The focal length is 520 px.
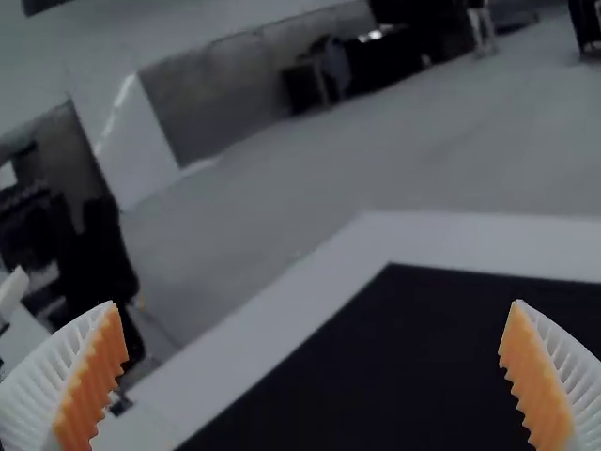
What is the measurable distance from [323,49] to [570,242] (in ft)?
18.392

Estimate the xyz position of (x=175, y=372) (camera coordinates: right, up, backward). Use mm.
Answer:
(-250, -257, -924)

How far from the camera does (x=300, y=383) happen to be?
0.783 metres

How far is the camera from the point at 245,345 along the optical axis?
951mm

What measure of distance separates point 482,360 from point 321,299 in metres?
0.410

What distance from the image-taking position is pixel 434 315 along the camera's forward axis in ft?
2.771

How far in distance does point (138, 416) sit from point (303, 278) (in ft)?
1.620

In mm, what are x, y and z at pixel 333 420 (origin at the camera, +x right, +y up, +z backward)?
(37, -256, -682)

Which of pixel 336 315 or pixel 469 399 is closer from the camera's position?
pixel 469 399

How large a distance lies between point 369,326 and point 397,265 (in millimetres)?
217

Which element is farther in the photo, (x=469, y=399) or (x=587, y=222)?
(x=587, y=222)

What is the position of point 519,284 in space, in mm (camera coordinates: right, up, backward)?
(370, -83, -834)

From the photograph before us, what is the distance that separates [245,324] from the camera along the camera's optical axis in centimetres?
102.9

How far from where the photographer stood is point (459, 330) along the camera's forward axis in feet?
2.562

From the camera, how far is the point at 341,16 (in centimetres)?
614.8

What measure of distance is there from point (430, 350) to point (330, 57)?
5.763 meters

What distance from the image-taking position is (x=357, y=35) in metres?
6.375

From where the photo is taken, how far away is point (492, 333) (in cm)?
74.3

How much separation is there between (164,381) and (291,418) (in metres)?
0.314

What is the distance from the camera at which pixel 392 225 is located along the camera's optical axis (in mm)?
1264
